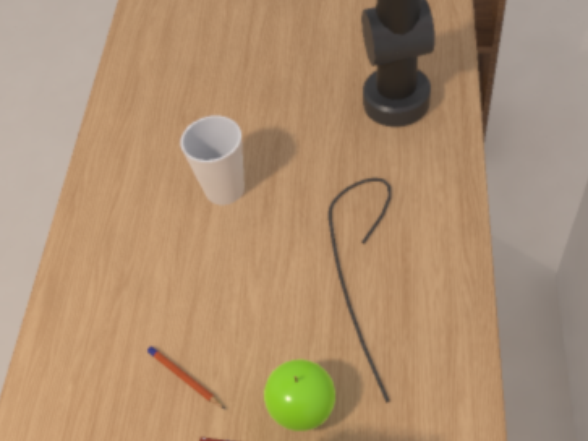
The cup at (213, 145) to the pen at (183, 376), how far? Give it in m. Just the number.

0.305

What is the depth value of the pen at (183, 376)? Give it in m. Just the number.

0.845

As seen in the photo, which lies farther from the camera: the spot at (177, 73) or the cup at (213, 145)?

spot at (177, 73)

What is the depth value of the spot at (417, 98)? Give it in m. Just the number.

1.024

Estimate how far from the lens the spot at (368, 94) is. Give it in m. Just the number.

1.037

What depth would a depth sensor at the camera report for the spot at (305, 380)? Give it in m. Just the number.

0.765

Give me the depth of the spot at (196, 440). Give it in m. Just the number.

0.808

What's the depth to the spot at (120, 31)? Give it in m. Just the number.

1.226

